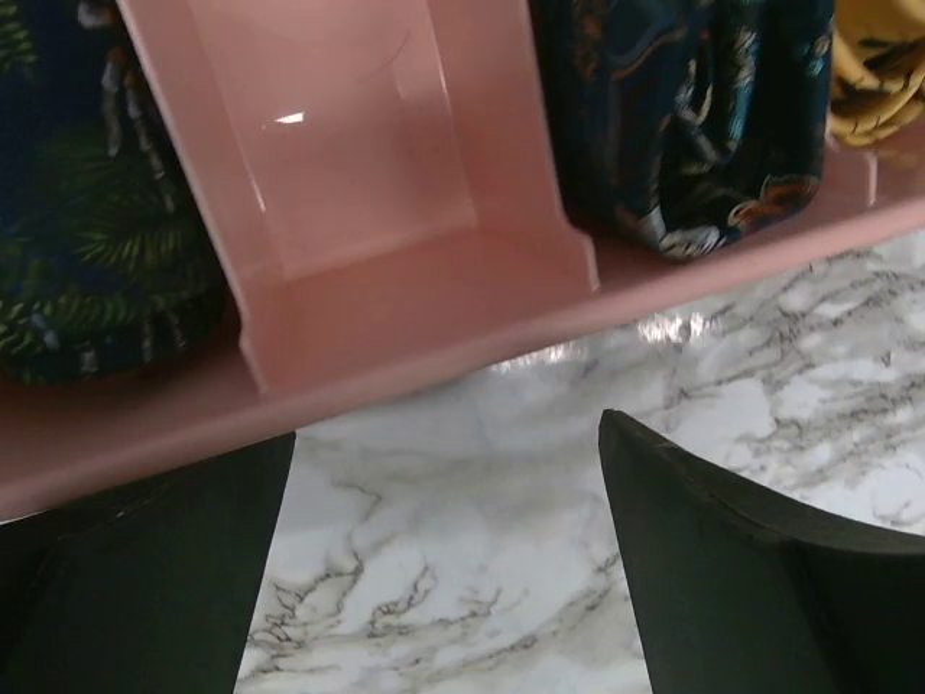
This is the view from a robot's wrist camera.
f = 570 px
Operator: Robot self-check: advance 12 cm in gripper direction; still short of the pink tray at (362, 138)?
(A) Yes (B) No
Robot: (B) No
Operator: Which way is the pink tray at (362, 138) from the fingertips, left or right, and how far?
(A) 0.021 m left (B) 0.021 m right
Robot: (A) 0.021 m left
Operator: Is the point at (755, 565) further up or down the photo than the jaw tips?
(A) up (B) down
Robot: (B) down
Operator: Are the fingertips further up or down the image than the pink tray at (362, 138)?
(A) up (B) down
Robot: (B) down
